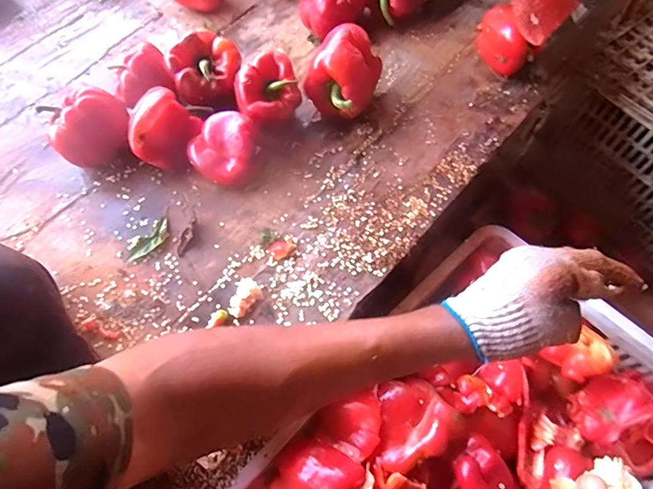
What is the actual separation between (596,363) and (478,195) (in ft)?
1.617

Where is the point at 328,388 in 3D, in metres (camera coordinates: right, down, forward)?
(0.002, 0.107, 0.322)

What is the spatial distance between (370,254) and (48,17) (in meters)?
0.713

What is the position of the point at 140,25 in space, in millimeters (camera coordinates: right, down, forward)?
(-316, -372, 735)

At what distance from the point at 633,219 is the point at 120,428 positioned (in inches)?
36.29

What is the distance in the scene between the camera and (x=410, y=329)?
0.334 meters

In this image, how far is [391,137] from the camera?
606mm

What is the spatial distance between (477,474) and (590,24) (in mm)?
703

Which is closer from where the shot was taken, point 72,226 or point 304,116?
point 72,226

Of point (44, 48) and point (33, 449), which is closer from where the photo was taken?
point (33, 449)

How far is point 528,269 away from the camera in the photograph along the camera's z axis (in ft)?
1.092

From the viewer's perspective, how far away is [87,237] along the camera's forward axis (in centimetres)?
54.6

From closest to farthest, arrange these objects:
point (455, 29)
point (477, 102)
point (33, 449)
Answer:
point (33, 449)
point (477, 102)
point (455, 29)

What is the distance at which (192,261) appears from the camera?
0.529 metres

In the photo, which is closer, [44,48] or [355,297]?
[355,297]

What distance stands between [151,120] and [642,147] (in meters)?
0.785

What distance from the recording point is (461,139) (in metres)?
0.603

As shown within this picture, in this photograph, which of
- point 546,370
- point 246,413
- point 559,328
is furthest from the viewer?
point 546,370

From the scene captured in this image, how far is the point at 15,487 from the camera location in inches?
7.45

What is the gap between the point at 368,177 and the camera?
0.577 metres

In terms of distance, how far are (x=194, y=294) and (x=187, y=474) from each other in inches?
16.24

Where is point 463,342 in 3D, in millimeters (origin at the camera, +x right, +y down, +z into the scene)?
(105, 76, 333)

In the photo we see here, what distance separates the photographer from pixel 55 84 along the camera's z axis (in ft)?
2.211
